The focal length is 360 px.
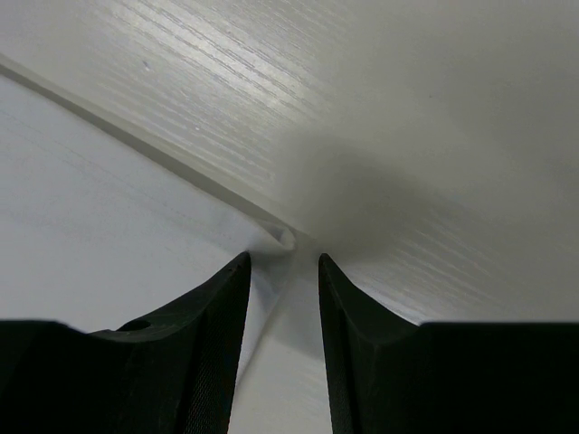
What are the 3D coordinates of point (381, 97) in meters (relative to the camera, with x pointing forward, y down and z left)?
(0.124, -0.041, -0.029)

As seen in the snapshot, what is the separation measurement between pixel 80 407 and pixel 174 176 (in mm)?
115

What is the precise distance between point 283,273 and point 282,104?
0.233 ft

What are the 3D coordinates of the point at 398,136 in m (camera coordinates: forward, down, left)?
(0.128, -0.028, -0.036)

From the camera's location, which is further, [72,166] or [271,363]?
[271,363]

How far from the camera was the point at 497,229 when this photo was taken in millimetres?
134

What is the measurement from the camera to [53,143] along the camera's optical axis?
14.9cm

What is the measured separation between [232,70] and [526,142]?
106mm

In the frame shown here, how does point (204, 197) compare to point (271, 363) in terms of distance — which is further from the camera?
point (271, 363)

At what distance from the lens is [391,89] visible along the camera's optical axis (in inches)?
4.82

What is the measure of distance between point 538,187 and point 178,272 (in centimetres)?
15.1

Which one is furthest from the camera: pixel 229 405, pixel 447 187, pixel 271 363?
pixel 271 363

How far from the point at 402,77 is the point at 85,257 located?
0.527ft

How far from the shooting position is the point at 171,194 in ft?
0.492

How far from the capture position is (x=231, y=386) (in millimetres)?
112

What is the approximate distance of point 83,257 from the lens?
16.9 centimetres

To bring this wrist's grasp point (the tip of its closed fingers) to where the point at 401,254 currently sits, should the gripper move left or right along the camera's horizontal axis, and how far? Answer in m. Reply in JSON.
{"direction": "right", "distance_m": 0.048}

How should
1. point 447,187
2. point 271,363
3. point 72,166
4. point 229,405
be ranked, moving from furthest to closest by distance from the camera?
point 271,363 → point 72,166 → point 447,187 → point 229,405

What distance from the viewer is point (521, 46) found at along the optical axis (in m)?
0.112

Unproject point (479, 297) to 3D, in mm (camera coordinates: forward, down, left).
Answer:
(145, 34, -75)

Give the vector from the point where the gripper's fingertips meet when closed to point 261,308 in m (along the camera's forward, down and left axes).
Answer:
(0.015, 0.025, 0.011)

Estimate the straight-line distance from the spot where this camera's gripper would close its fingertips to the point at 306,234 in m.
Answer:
0.014

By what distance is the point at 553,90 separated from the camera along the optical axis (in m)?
0.115

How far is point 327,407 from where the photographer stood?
181 mm

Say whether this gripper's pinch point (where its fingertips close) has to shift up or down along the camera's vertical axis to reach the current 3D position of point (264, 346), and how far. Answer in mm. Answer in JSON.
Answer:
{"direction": "down", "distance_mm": 45}

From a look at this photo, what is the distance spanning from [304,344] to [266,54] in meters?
0.126

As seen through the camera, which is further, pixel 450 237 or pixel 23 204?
pixel 23 204
